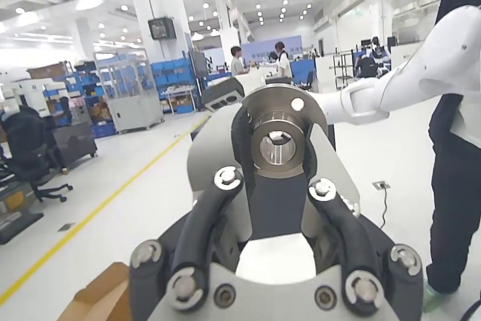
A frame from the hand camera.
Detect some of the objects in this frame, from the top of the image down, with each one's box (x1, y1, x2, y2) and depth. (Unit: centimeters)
black monitor: [148, 17, 176, 40], 499.5 cm
black metal rack: [333, 50, 355, 91], 636.1 cm
blue storage bin: [172, 58, 189, 70], 552.1 cm
brown cardboard box: [27, 62, 67, 79], 500.2 cm
brown cardboard box: [88, 105, 102, 119], 529.3 cm
black office chair: [0, 107, 73, 202], 258.6 cm
blue storage bin: [92, 122, 117, 138], 550.9 cm

